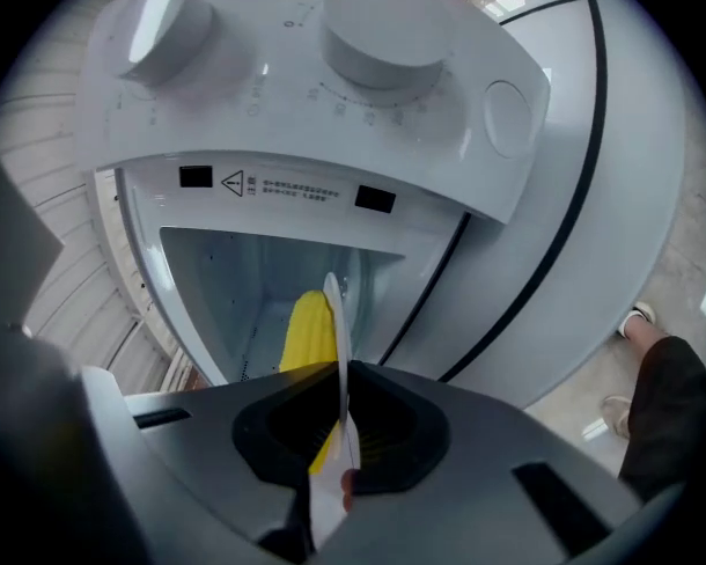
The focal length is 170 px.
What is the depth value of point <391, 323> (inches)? Around 7.5 in.
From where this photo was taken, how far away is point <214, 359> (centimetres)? Estimated at 18.9 cm.
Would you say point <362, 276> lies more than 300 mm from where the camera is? No
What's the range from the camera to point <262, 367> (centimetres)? 28.3 cm from the camera.
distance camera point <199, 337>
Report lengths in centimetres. The depth is 16.1 cm.
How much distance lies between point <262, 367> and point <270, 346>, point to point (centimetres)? approx 4.6 cm
